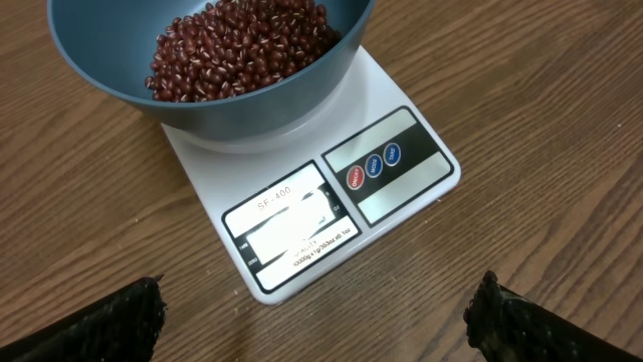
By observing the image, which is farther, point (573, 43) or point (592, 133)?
point (573, 43)

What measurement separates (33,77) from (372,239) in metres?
0.31

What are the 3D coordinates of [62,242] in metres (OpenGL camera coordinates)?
(-0.177, -0.041, -0.220)

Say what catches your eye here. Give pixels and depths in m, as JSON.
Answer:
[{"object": "scale", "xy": [292, 226], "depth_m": 0.198}]

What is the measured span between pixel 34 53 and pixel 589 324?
463 millimetres

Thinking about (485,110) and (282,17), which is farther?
(485,110)

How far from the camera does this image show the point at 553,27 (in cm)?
26.5

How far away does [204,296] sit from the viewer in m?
0.20

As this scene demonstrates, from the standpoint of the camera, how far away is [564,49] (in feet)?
0.84

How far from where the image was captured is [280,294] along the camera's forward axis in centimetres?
18.7

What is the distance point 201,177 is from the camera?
0.21 metres

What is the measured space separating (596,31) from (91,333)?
0.36m

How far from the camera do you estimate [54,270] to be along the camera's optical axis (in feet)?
0.70

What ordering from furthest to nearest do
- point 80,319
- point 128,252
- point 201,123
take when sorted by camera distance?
point 128,252, point 201,123, point 80,319

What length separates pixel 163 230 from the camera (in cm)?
22.0

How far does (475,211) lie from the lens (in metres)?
0.21

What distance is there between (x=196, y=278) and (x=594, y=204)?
0.26 m

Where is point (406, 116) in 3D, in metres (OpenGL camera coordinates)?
(0.056, 0.044, -0.219)
